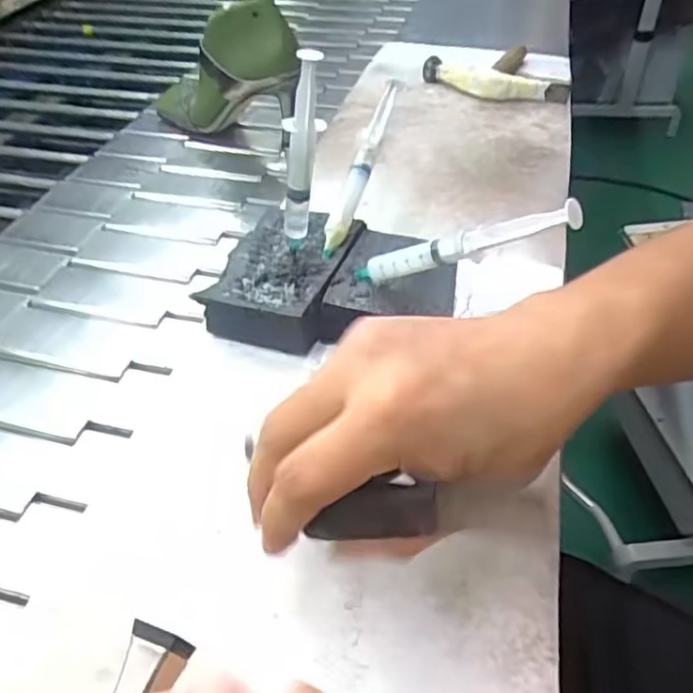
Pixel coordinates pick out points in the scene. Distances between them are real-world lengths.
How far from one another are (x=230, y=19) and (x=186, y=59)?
0.364m

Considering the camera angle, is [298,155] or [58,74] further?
[58,74]

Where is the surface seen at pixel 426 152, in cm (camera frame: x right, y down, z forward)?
(8.2, -19.7, 66.3)

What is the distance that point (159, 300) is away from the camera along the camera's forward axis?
580 millimetres

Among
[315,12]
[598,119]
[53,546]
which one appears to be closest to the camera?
[53,546]

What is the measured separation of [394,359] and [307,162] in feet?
0.740

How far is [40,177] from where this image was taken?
0.767 meters

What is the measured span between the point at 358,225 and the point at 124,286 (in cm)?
23.5

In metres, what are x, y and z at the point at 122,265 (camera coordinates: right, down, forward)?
(-0.214, -0.078, 0.625)

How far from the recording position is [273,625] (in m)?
0.310

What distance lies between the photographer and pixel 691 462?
98.0cm

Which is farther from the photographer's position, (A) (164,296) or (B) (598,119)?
(B) (598,119)

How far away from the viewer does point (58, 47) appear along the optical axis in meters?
1.161

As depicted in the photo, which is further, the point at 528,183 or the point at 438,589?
the point at 528,183

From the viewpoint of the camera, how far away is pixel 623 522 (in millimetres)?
1028

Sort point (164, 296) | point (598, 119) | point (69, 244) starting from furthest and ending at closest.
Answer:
point (598, 119) → point (69, 244) → point (164, 296)

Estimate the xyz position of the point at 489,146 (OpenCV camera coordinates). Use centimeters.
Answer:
(14.7, -20.5, 66.9)

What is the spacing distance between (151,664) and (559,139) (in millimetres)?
634

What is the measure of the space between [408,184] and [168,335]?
26.1 centimetres

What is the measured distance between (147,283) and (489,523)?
17.89 inches

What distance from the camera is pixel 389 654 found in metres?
0.300

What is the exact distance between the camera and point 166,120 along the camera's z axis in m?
0.850

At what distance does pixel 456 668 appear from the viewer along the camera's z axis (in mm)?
296
